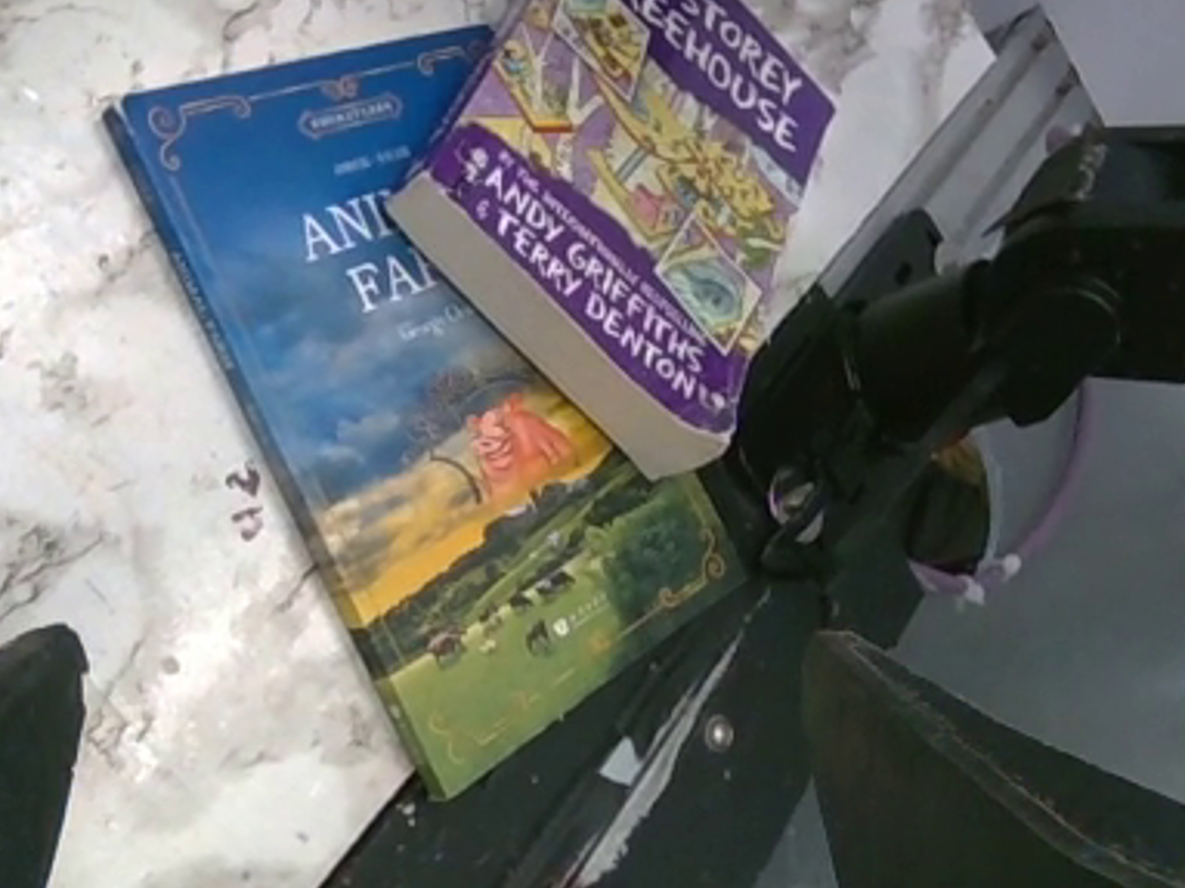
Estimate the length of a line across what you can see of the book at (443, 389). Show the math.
Physical size: about 20.8 cm
Endpoints: (289, 62), (586, 692)
Size in pixels = sqrt((586 - 289)^2 + (692 - 62)^2) = 696 px
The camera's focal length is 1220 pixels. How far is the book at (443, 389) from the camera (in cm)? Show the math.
Depth = focal length * physical size / size in pixels = 1220 * 20.8 / 696 = 36.5 cm
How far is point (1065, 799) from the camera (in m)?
0.091
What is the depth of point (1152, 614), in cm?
63.0
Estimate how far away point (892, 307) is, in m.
0.477
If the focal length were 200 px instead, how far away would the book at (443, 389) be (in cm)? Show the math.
Depth = focal length * physical size / size in pixels = 200 * 20.8 / 696 = 6.0 cm
